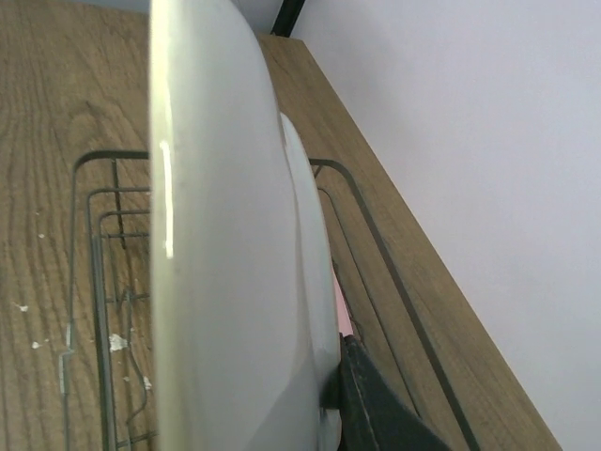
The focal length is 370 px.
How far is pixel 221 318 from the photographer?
56 millimetres

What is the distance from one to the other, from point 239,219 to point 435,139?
0.532 metres

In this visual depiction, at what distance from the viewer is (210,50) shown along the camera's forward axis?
6.7cm

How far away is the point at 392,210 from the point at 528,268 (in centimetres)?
19.6

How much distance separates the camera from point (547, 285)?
44.0 cm

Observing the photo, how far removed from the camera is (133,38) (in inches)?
20.85

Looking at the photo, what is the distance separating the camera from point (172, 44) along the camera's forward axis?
0.061 meters

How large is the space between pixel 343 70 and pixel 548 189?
1.316 ft

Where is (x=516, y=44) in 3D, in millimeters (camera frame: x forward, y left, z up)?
(430, -258, 214)

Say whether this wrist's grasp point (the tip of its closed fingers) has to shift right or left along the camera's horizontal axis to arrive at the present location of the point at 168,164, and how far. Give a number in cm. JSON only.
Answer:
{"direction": "left", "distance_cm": 2.2}

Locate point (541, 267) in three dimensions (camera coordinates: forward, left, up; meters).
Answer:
(0.443, -0.296, -0.051)

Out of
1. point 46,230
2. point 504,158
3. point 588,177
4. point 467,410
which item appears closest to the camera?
point 46,230

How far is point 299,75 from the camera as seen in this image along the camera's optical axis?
0.664 metres

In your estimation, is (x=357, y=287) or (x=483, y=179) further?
(x=483, y=179)

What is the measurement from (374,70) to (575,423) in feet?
1.849

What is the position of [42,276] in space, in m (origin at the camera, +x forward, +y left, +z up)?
(0.312, 0.220, -0.044)

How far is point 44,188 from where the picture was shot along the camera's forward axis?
0.355 meters

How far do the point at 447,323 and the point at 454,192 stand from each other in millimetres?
184

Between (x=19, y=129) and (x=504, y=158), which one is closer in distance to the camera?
(x=19, y=129)

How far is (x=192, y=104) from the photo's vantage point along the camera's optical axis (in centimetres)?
6.0

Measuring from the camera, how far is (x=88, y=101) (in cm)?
43.3

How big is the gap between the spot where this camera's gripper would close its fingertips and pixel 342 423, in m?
0.041

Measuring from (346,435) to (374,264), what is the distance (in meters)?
0.444

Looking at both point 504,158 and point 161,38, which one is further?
point 504,158

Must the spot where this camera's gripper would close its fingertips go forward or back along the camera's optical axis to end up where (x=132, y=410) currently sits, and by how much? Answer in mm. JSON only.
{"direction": "forward", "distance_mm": 193}

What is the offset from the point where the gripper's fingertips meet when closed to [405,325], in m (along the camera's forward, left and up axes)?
(0.357, -0.130, -0.089)

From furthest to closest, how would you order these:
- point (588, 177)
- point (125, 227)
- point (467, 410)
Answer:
point (467, 410)
point (588, 177)
point (125, 227)
